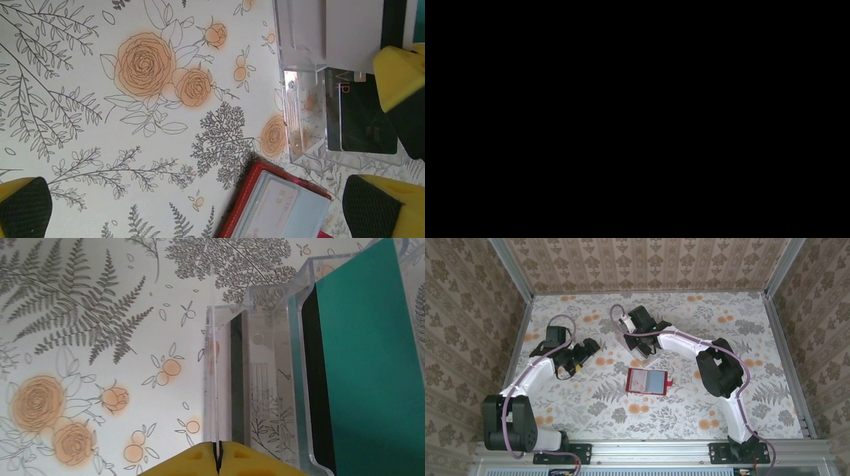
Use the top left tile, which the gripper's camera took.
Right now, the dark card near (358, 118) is 0.22 meters from the gripper tips.
